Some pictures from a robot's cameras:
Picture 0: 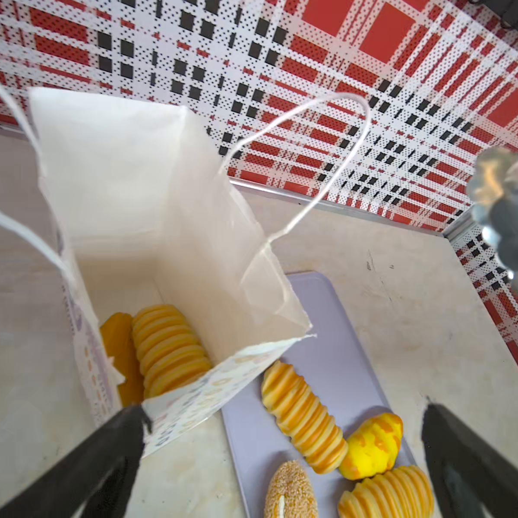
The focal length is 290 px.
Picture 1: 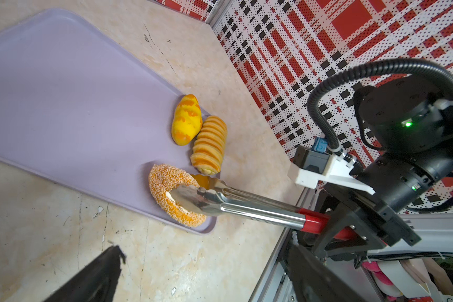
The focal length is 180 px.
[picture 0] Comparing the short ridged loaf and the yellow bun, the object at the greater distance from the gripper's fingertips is the yellow bun.
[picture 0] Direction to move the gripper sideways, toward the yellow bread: right.
